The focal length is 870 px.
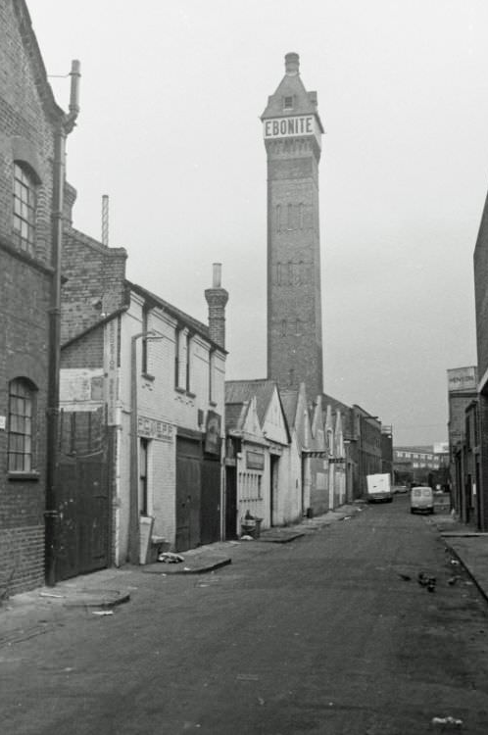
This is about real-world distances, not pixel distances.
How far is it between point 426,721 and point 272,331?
2438 inches

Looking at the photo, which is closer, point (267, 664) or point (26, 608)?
point (267, 664)

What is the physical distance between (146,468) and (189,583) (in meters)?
4.53

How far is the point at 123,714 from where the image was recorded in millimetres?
6306

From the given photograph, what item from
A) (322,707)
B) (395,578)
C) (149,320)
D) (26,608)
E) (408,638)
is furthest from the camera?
(149,320)

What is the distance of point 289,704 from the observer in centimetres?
667

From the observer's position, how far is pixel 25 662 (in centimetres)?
837

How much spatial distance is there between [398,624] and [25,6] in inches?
425

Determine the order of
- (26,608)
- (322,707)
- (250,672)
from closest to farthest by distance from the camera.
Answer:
(322,707), (250,672), (26,608)

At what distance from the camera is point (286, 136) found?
70.3m

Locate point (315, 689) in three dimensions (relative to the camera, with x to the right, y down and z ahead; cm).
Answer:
(59, 265, 718)

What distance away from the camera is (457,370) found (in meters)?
75.2

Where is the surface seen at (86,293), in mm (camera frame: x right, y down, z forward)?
(-3232, -1520, 18023)

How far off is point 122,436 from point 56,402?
3.77 m

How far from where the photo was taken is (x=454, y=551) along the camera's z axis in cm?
2231

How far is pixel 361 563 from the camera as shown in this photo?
19.1 meters

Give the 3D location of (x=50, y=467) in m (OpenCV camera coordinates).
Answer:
(-3.09, 1.61, 14.02)

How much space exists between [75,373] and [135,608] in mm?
6628

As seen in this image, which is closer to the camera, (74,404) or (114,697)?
(114,697)

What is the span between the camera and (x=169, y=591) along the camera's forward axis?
14226 millimetres

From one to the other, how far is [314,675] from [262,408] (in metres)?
27.5

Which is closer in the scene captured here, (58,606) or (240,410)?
(58,606)

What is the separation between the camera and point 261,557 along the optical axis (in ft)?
71.4
